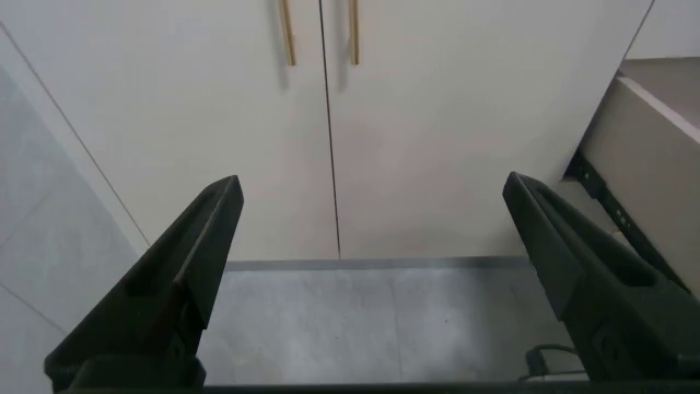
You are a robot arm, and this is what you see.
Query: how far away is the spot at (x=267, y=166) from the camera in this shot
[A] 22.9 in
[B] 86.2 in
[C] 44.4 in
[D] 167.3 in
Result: A
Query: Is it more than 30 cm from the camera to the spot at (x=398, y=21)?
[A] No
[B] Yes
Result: B
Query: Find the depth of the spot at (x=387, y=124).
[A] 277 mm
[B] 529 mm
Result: B
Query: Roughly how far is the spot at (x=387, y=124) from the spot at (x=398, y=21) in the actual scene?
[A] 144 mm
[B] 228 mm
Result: A
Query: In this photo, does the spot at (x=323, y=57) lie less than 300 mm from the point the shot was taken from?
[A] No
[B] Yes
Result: A
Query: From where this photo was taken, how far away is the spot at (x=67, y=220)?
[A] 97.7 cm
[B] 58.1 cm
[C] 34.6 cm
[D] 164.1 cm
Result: B
